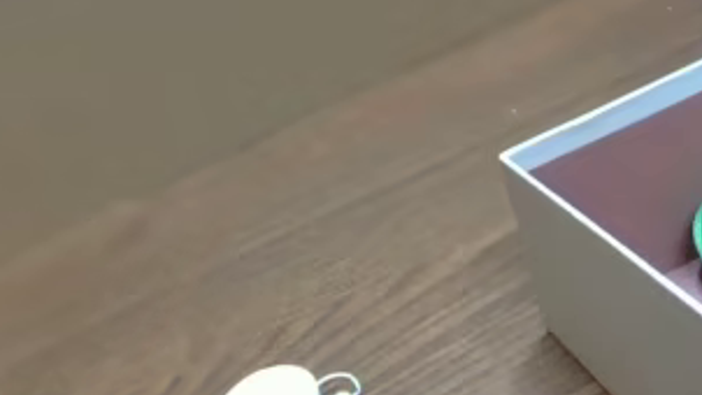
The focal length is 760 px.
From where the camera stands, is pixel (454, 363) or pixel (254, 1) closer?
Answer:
pixel (454, 363)
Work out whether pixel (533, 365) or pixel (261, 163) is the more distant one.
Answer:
pixel (261, 163)
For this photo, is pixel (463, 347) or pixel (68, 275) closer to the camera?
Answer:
pixel (463, 347)
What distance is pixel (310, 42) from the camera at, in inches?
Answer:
23.4
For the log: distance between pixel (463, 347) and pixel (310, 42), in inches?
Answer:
12.6
